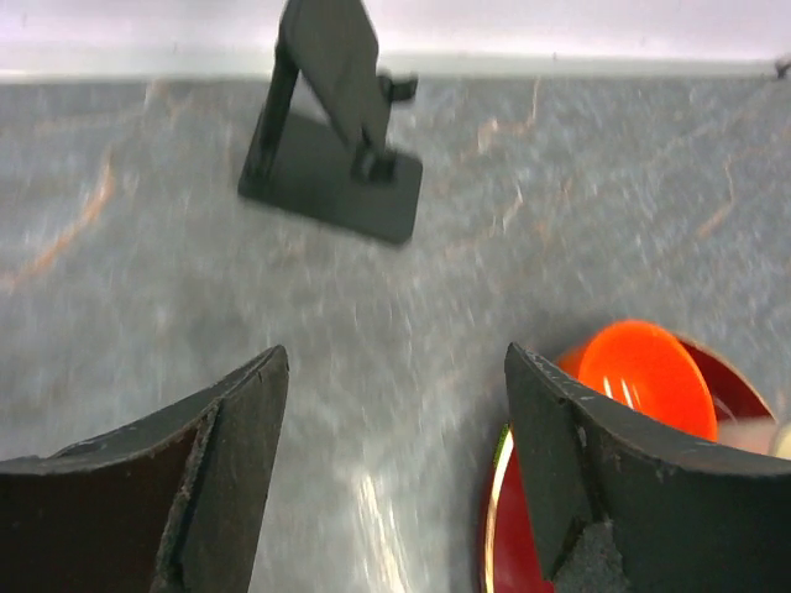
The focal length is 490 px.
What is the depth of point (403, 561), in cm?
27.7
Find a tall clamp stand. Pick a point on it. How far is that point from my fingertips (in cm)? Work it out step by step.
Where the fingertips would meet: at (397, 358), depth ≈ 14.9 cm
Tall clamp stand: at (334, 173), depth ≈ 31.5 cm
Forward = object depth − fingertip depth = 31.5 − 14.9 = 16.6 cm
Right of the fingertips ≈ -4.3 cm
Down from the fingertips ≈ -10.0 cm
Distance = √(forward² + right² + down²) = √(16.6² + (-4.3)² + (-10.0)²) = 19.9 cm
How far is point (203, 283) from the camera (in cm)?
27.4
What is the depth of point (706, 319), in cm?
42.6
